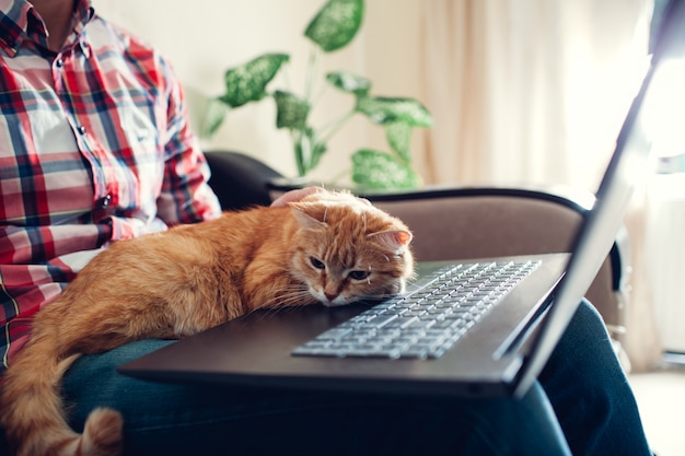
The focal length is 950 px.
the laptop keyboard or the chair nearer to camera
the laptop keyboard

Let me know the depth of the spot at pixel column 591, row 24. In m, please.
1.8 m.

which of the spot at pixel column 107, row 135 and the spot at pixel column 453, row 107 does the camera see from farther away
The spot at pixel column 453, row 107 sits farther back.

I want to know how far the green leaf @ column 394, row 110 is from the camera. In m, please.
Depth: 1.8 m.

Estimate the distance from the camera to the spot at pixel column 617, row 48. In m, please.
It's roughly 1.8 m from the lens.

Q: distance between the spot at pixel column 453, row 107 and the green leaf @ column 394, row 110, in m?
I get 0.3 m.

